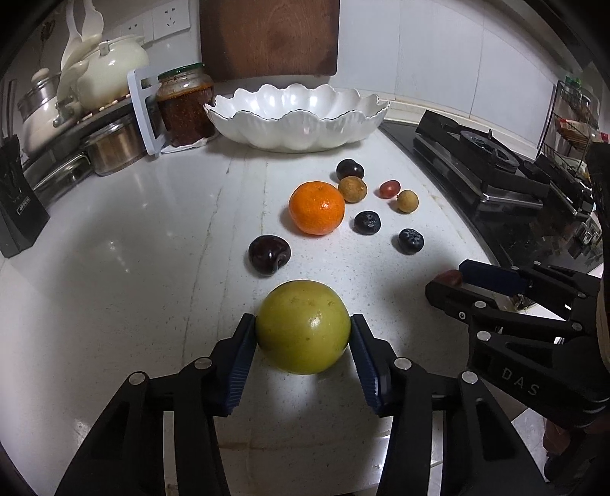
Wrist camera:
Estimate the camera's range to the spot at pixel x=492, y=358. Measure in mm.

62 millimetres

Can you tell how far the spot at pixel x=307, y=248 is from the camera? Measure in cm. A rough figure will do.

18 centimetres

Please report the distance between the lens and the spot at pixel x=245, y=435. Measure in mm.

95 millimetres

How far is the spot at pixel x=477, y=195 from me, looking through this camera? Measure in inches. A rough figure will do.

9 inches

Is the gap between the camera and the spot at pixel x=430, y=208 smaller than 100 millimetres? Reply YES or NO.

NO

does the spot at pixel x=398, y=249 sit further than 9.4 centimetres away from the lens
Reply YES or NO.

YES

